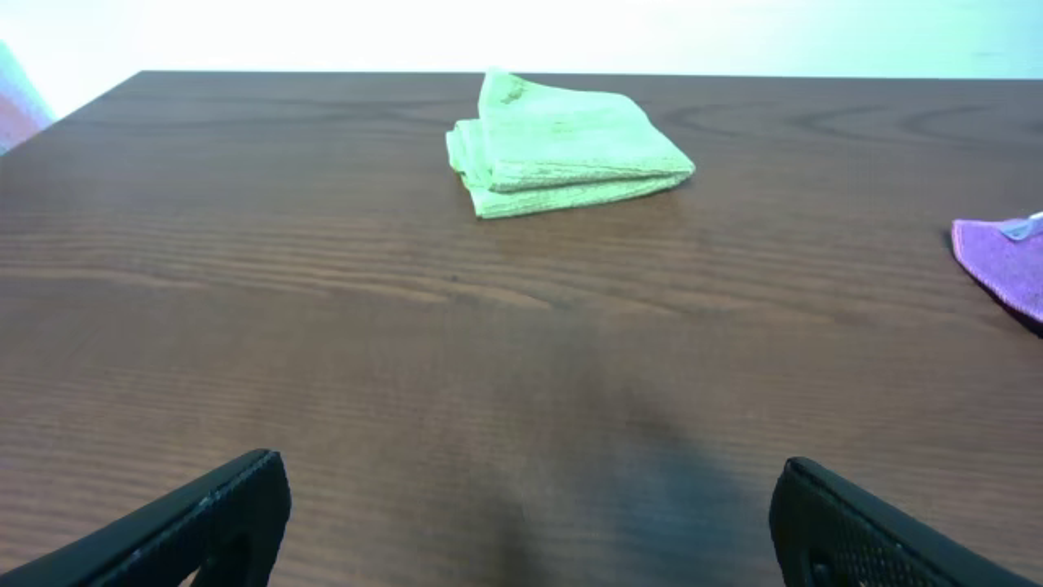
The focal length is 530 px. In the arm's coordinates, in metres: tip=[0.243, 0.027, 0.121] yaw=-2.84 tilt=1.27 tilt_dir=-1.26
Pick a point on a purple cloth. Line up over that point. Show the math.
Purple cloth: at (1001, 260)
Going straight down, the gripper lands: below the image
Offset right in the image ≈ 0.288 m
Offset up in the image ≈ 0.205 m
Image right, in the arm's axes = (cos(yaw), sin(yaw)) = (cos(-2.84), sin(-2.84)) = (-0.955, -0.297)
Image up, in the arm's axes = (-sin(yaw), cos(yaw)) = (0.297, -0.955)
Move = offset right × image right + offset up × image up = 0.288 × (-0.955, -0.297) + 0.205 × (0.297, -0.955) = (-0.214, -0.281) m
Target = tip + move = (0.243, 0.027) + (-0.214, -0.281) = (0.029, -0.254) m
Distance to move = √((-0.214)² + (-0.281)²) = 0.353 m
Lined up already (within 0.02 m)? 0.353 ≥ 0.02, so no
